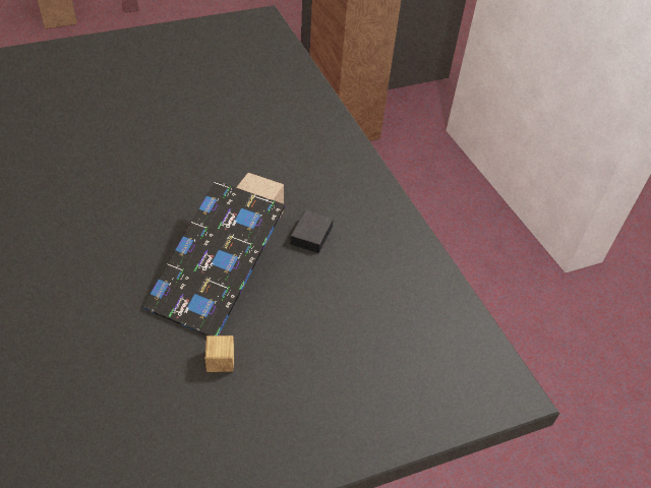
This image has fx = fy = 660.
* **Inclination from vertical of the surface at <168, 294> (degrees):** 72
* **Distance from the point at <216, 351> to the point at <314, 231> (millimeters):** 222
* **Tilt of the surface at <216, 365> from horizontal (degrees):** 90
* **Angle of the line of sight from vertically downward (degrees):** 43
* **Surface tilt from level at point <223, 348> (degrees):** 0
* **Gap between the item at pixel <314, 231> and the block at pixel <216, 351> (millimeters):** 174
